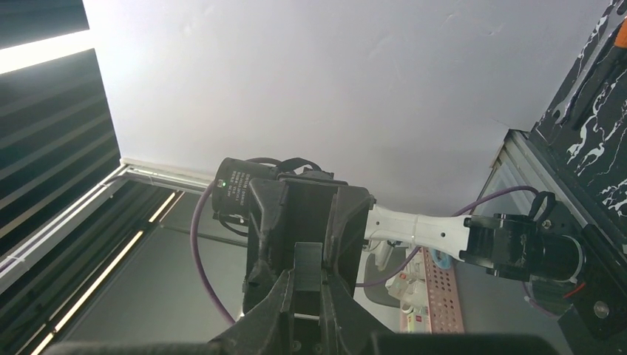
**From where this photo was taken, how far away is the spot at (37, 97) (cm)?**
173 cm

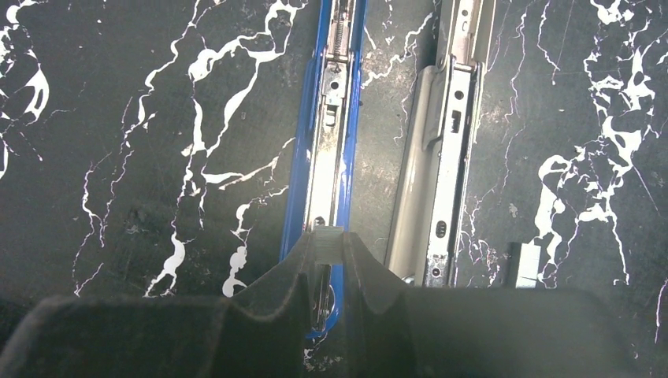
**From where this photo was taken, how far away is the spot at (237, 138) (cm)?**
19 cm

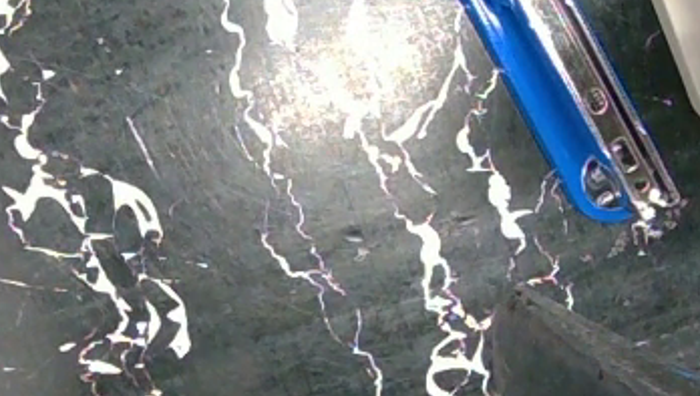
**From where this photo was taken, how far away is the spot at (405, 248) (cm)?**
35 cm

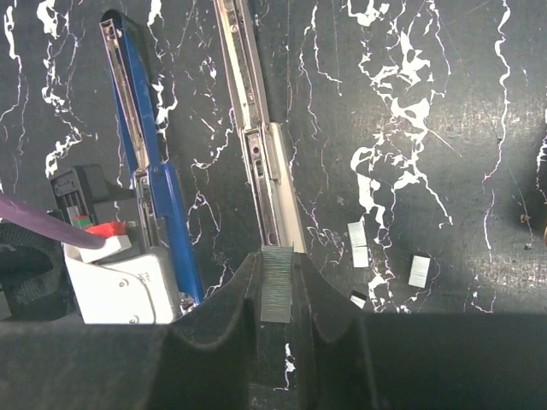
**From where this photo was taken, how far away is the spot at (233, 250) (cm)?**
34 cm

